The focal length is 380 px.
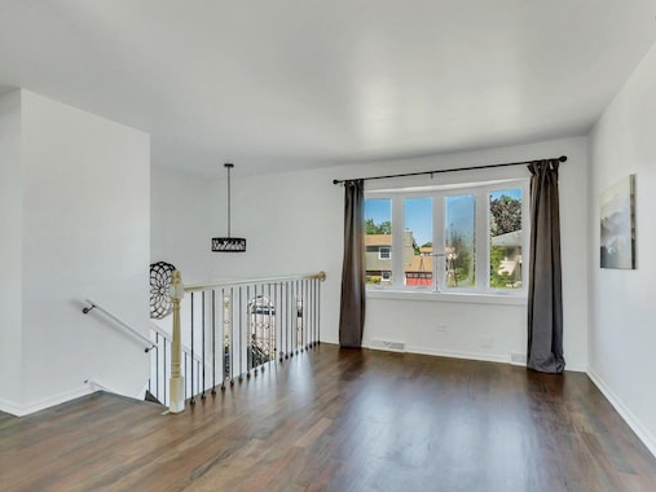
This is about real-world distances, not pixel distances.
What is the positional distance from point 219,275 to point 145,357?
7.68 feet

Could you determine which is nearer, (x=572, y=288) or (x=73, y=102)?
(x=73, y=102)

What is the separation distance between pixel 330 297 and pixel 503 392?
240 centimetres

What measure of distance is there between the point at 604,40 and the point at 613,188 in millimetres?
1259

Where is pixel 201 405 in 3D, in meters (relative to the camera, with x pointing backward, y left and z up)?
(-2.95, 1.01, -1.27)

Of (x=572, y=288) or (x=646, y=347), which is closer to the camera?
(x=646, y=347)

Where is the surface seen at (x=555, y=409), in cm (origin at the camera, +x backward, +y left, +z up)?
(-304, -176, -127)

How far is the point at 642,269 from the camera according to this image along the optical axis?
2578mm

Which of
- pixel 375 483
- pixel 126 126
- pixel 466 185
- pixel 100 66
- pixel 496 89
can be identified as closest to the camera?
pixel 375 483

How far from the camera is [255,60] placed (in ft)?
7.84

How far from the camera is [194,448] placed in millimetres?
2281

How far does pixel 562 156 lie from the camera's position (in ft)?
13.5

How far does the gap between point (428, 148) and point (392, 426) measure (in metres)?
2.97

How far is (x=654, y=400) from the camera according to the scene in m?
2.41

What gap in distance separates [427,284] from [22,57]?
172 inches

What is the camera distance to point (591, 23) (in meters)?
2.12

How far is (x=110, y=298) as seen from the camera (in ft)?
11.2

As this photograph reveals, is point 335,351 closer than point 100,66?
No

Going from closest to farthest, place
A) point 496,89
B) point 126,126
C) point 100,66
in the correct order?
point 100,66 < point 496,89 < point 126,126

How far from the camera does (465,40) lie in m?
2.22

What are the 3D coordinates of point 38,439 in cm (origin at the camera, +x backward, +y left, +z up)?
(-236, 188, -125)

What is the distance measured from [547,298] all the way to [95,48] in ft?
14.3

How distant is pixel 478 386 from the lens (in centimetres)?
355
